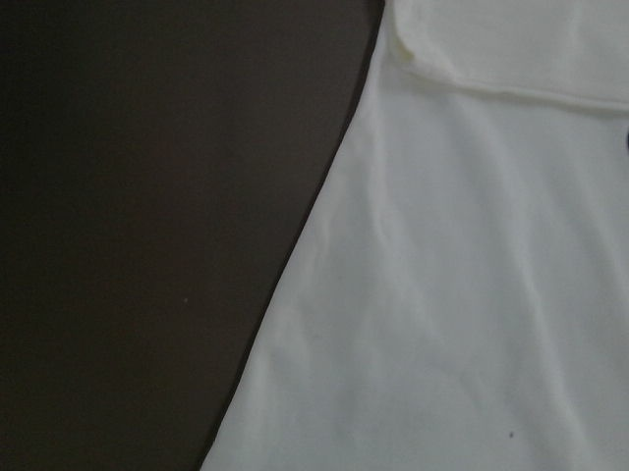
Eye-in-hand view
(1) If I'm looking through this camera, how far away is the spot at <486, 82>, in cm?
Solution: 22.3 cm
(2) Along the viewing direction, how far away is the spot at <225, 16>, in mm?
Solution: 197 mm
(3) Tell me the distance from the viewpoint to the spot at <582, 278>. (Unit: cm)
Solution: 23.2 cm
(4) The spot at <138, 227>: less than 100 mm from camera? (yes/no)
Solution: no
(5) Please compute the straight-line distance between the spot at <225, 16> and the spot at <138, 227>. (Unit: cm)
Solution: 9.8 cm
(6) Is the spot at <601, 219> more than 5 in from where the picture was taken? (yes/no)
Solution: yes
